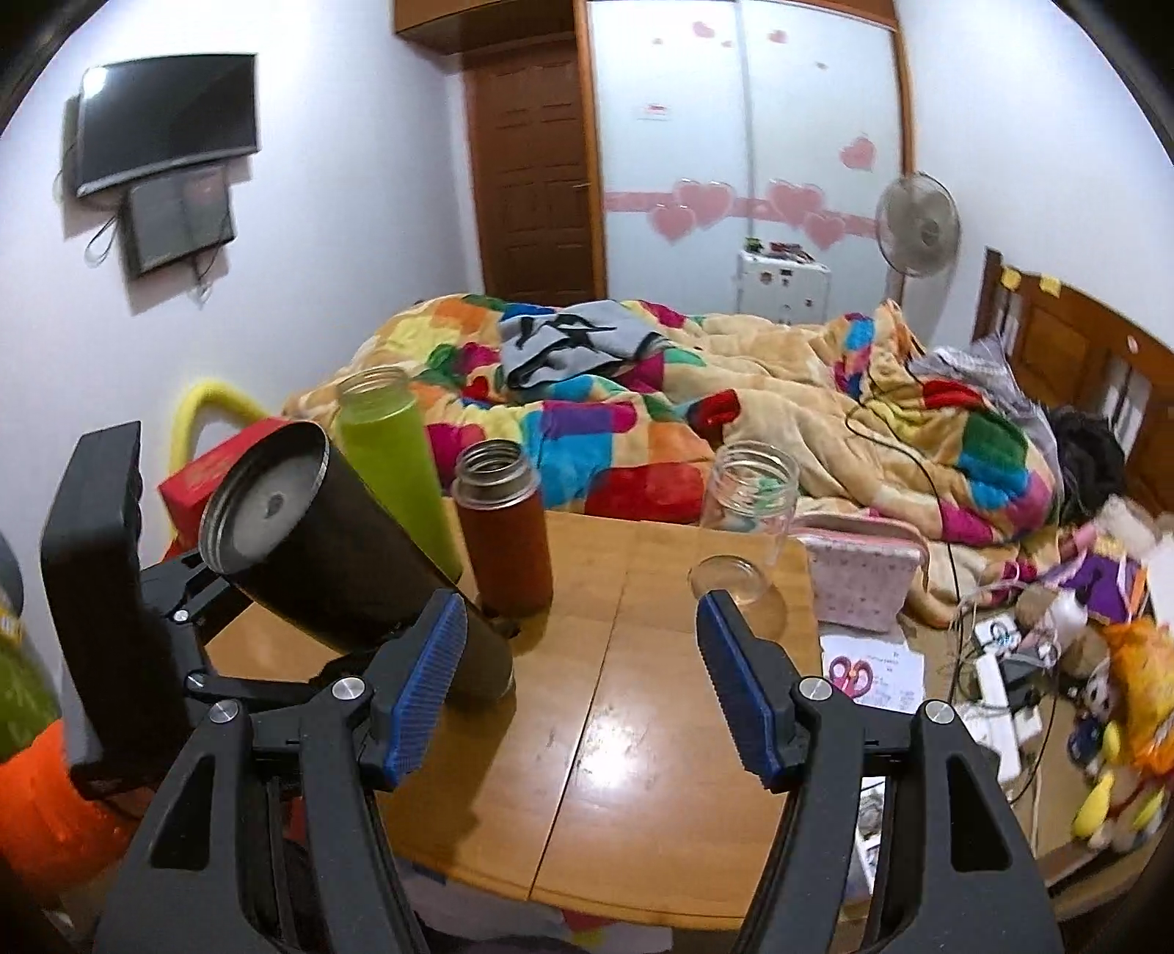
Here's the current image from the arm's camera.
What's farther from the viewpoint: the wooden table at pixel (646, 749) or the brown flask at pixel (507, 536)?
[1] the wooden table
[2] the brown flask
[2] the brown flask
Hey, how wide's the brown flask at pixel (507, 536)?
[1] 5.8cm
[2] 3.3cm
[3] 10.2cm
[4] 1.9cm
[1] 5.8cm
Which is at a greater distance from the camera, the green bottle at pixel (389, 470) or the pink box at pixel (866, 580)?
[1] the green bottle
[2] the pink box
[2] the pink box
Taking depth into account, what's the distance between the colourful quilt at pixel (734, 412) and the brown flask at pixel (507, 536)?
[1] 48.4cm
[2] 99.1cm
[1] 48.4cm
